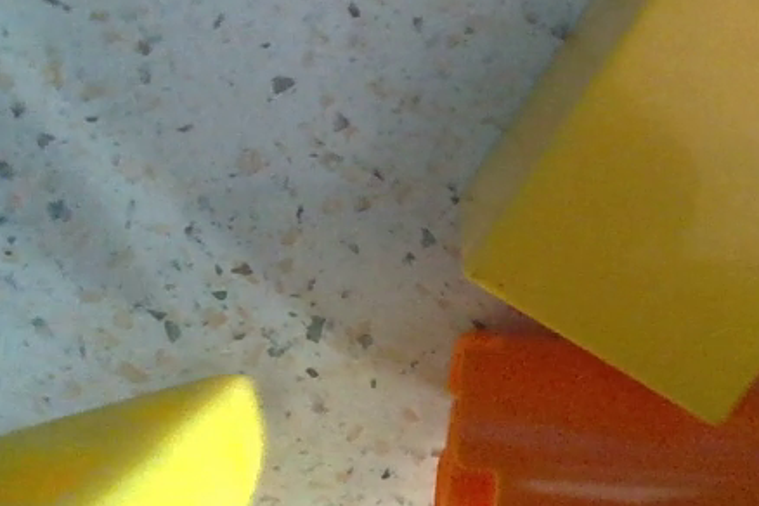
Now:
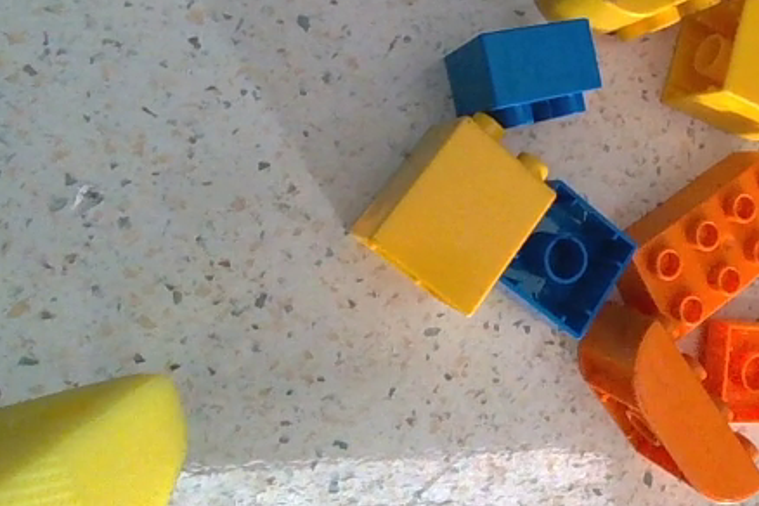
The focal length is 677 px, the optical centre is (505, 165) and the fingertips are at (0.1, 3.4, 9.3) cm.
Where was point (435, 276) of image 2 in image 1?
[627, 333]
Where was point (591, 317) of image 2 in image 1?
out of view
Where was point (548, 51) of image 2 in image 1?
out of view
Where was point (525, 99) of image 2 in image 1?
out of view
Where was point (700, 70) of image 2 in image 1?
out of view
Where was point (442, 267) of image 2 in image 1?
[647, 310]
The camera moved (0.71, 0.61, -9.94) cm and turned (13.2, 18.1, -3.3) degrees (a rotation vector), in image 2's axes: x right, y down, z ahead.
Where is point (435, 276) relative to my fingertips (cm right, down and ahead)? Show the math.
Same point in image 1: (627, 333)
Lens distortion: small
With the camera's turn undone = (627, 333) rotated by (-13.2, -18.1, 3.3) degrees = (396, 513)
Shift in y = 513 - 276 = 237 px
Pixels from centre = 513 - 165 = 348 px
Depth = (focal length * move down - pixels from centre * move ahead) / shift = (677 * 0.61 - 348 * (-9.94)) / 237 = (412.97 - (-3459.12)) / 237 = 3872.09 / 237 = 16.3 cm
Right of the camera = (x - centre x) * depth / focal length = (435 - 505) * 16.3 / 677 = -1.7 cm
Down from the camera = (y - centre y) * depth / focal length = (276 - 165) * 16.3 / 677 = 2.7 cm
From the fingertips = (right, down, depth) - fingertips = (-1.7, 2.7, 16.3) - (0.1, 3.4, 9.3) = (-1.8, -0.7, 7.0) cm
Between the fingers? no
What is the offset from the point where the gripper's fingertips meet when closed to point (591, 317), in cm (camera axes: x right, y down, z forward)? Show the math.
Same point in image 1: out of view, so can't triangulate
Depth by eye ~ 18.3 cm
Right of the camera = (x - centre x) * depth / focal length = (591 - 505) * 18.3 / 677 = 2.3 cm
Down from the camera = (y - centre y) * depth / focal length = (317 - 165) * 18.3 / 677 = 4.1 cm
From the fingertips = (right, down, depth) - fingertips = (2.3, 4.1, 18.3) - (0.1, 3.4, 9.3) = (2.2, 0.7, 9.0) cm
Between the fingers? no
